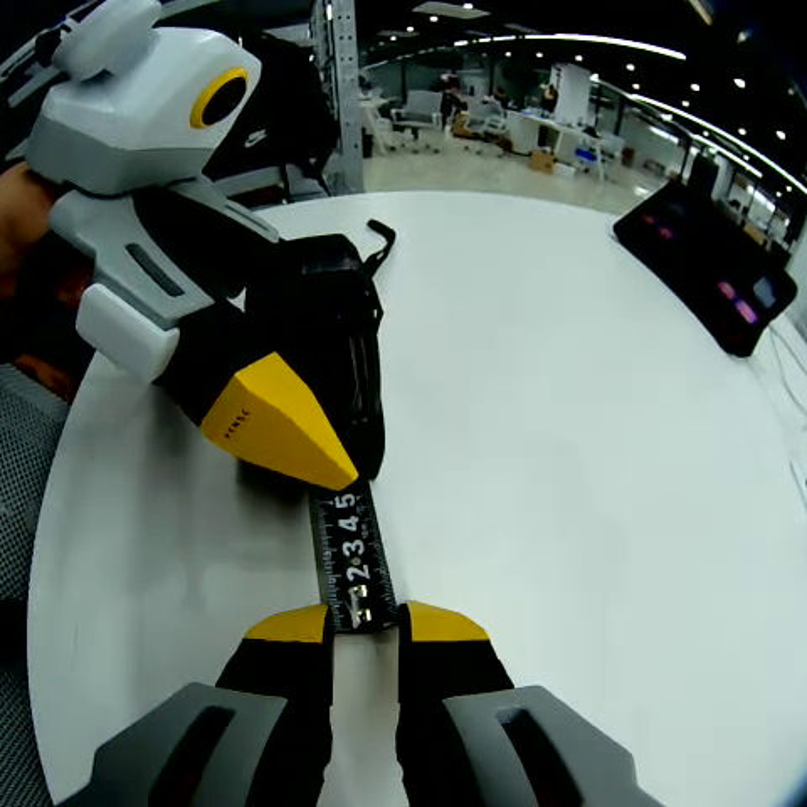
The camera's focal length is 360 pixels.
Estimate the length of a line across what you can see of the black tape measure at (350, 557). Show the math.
Physical size: about 2.4 cm
Edges: (318, 565), (382, 551)
Apparent size = sqrt((382 - 318)^2 + (565 - 551)^2) = 66 px
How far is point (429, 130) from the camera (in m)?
2.98
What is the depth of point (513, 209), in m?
0.34
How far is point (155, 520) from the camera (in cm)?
14.9
